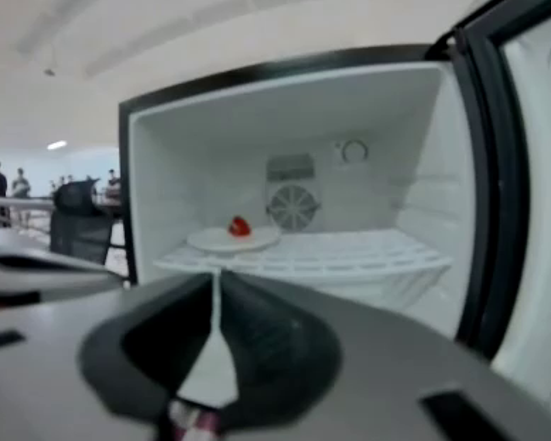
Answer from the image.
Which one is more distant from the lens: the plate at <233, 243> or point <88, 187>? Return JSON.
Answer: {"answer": "point <88, 187>"}
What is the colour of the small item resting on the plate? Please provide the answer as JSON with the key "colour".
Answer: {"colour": "red"}
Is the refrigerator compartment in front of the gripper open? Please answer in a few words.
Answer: Yes, it is open.
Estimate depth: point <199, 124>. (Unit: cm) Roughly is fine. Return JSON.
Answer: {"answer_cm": 25}
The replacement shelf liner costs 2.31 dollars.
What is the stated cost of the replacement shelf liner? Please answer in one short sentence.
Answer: The replacement shelf liner costs 2.31 dollars.
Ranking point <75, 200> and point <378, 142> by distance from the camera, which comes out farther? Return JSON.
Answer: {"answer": "point <75, 200>"}
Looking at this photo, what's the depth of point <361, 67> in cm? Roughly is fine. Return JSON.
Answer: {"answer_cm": 18}
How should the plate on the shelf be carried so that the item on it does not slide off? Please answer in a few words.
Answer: Keep it level and move slowly.
